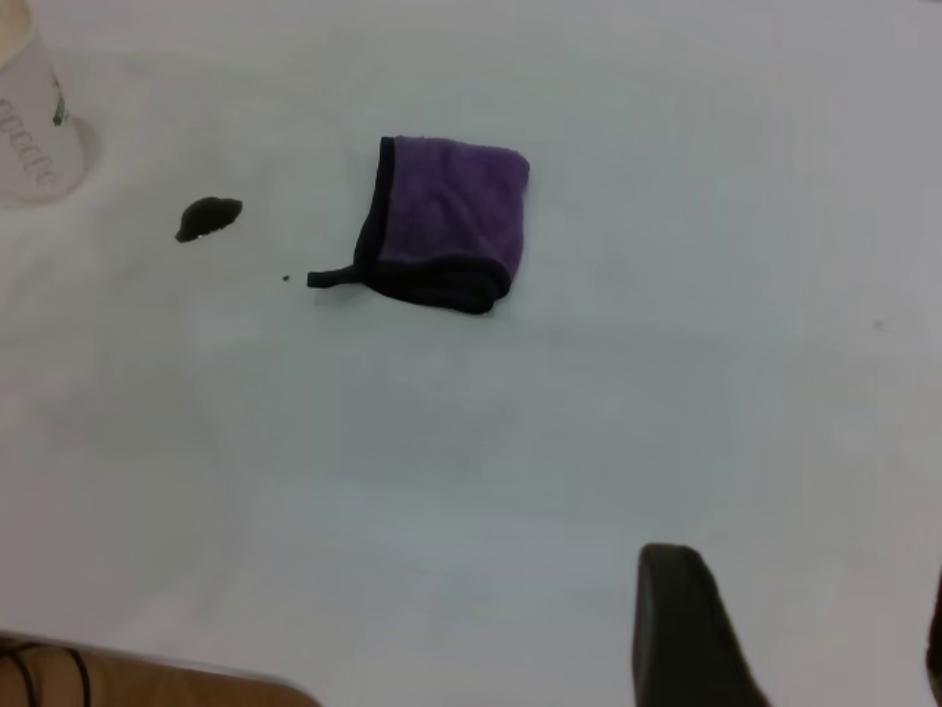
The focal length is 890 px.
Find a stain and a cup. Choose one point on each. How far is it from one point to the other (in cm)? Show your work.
Stain: pixel (208, 214), depth ≈ 61.2 cm
Cup: pixel (40, 146), depth ≈ 58.3 cm
Gap in the image plane ≈ 10.6 cm
Depth gap = 61.2 − 58.3 = 2.9 cm
Total distance = √(gap in the image plane² + depth gap²) = √(10.6² + 2.9²) = 11.0 cm
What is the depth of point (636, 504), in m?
0.50
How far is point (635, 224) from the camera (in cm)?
59.9
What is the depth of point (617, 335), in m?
0.56
